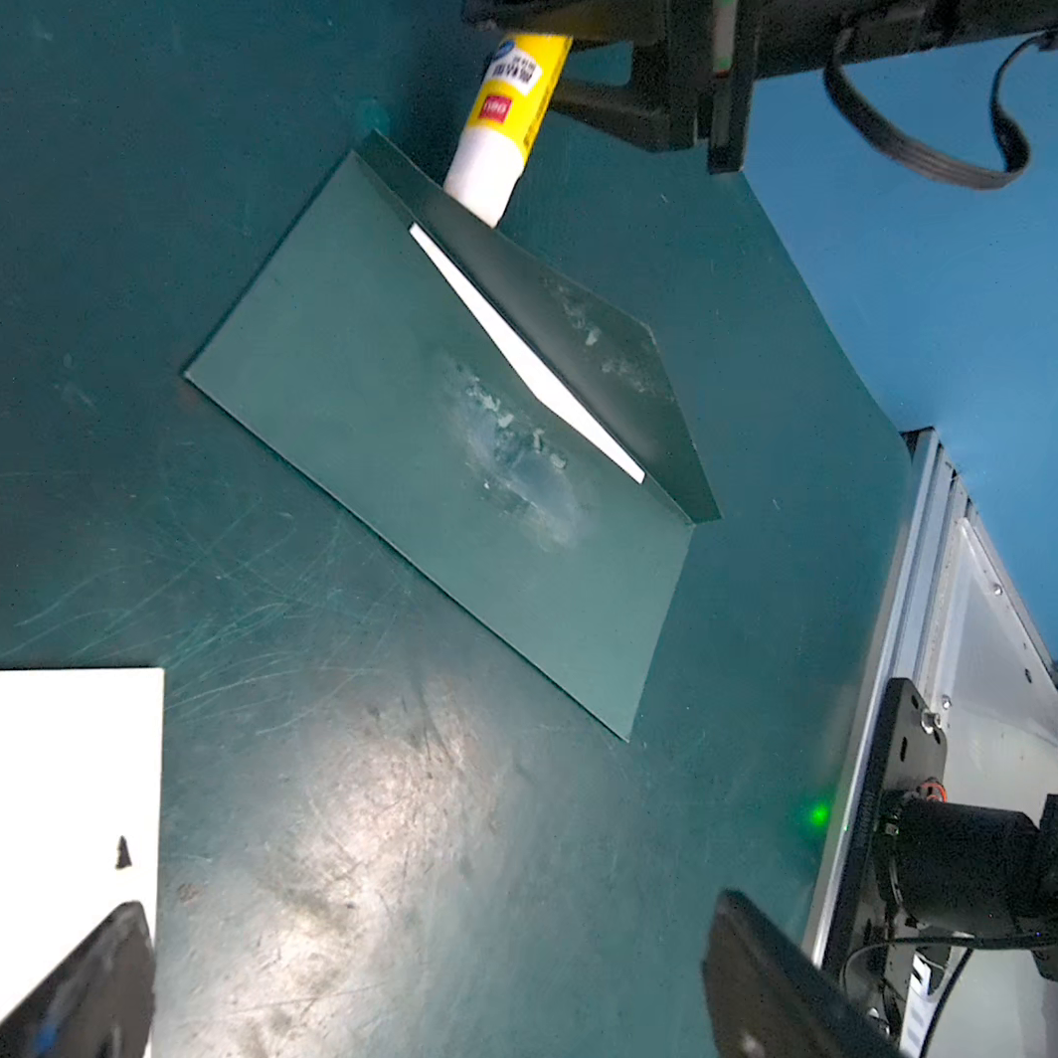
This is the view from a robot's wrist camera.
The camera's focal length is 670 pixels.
A gripper closing on the dark green paper envelope located at (x=353, y=363) needs an opening of about 4.5 inches.
The image puts the dark green paper envelope located at (x=353, y=363) at a depth of 9.2 inches.
The distance from the camera to the yellow glue stick located at (x=525, y=69) is 9.4 inches.
